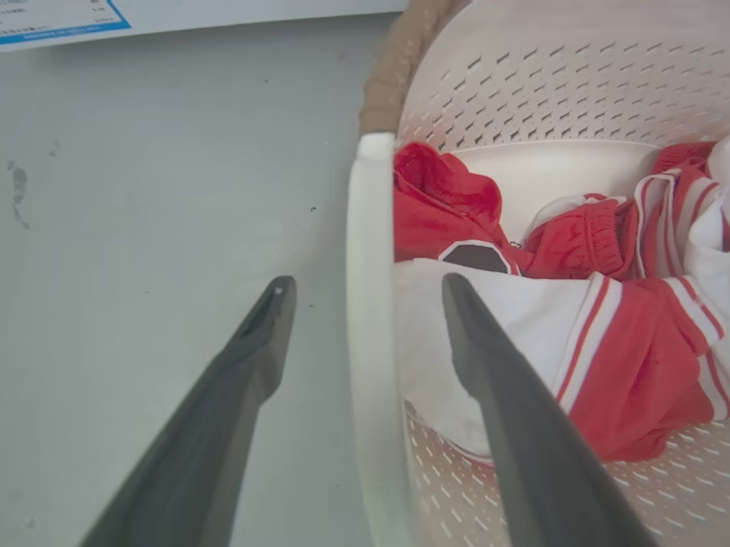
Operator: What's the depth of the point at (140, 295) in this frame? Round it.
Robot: Roughly 26 centimetres.
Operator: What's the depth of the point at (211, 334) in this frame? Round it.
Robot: Roughly 26 centimetres.
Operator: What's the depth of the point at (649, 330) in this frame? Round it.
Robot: Roughly 20 centimetres.
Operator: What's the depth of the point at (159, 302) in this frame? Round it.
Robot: Roughly 26 centimetres.
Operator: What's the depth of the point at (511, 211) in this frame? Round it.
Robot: Roughly 27 centimetres.
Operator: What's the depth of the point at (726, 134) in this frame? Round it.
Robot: Roughly 23 centimetres.
